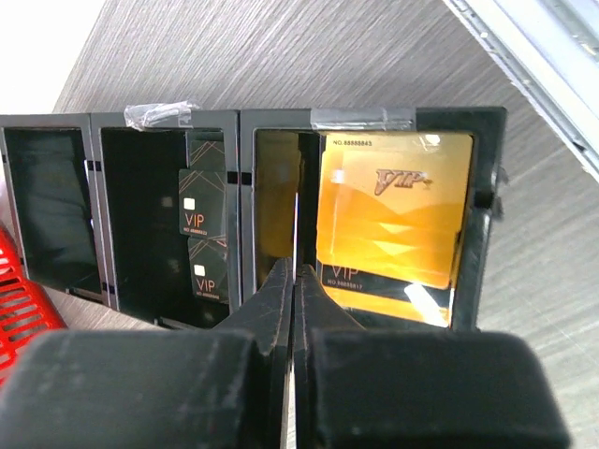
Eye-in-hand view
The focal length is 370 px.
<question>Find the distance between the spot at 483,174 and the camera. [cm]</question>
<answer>~14.0 cm</answer>
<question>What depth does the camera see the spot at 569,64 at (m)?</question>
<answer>~0.196 m</answer>
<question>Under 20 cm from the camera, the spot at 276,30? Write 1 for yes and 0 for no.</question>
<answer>0</answer>
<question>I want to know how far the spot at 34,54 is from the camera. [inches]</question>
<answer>~14.2 in</answer>
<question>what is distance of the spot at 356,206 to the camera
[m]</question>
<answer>~0.231 m</answer>
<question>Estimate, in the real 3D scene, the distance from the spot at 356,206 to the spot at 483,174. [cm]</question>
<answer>~9.9 cm</answer>
